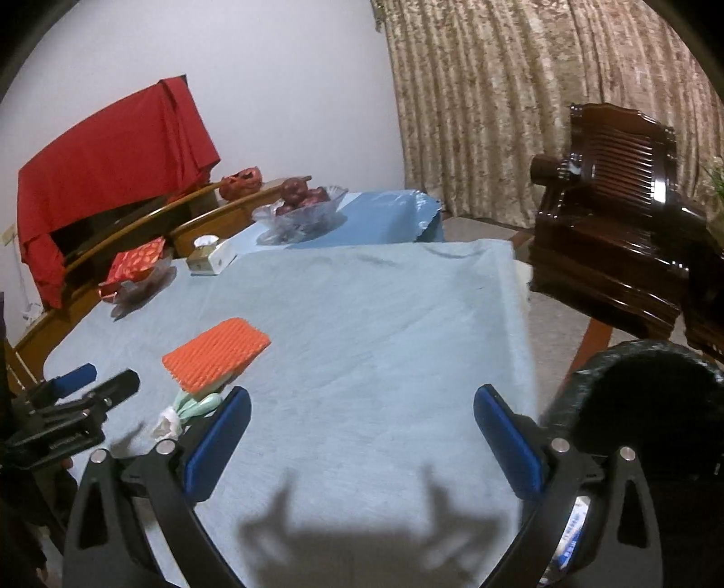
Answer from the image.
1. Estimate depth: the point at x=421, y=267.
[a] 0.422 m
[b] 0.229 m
a
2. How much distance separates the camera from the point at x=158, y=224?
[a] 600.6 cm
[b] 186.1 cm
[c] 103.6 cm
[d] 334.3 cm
c
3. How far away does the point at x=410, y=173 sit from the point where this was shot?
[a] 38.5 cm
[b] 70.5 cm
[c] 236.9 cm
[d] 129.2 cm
c
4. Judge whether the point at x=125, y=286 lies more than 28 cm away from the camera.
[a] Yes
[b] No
a
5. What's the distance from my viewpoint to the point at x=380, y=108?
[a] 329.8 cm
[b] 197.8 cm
b
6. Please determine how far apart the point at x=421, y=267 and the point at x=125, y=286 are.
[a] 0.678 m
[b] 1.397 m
a
